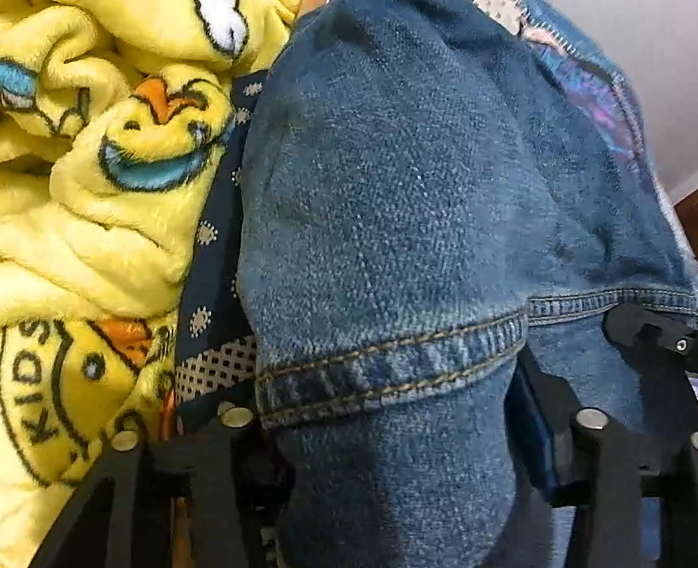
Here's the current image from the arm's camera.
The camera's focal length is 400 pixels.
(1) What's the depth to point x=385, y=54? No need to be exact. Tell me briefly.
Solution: Estimated at 10 cm.
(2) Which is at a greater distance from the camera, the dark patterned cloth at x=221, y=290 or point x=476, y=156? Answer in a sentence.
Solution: My answer is the dark patterned cloth at x=221, y=290.
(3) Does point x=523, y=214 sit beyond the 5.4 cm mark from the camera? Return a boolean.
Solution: True
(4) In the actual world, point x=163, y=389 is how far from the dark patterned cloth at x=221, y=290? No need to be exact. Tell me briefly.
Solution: 5 cm
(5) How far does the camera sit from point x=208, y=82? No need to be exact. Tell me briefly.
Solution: 16 cm or so.
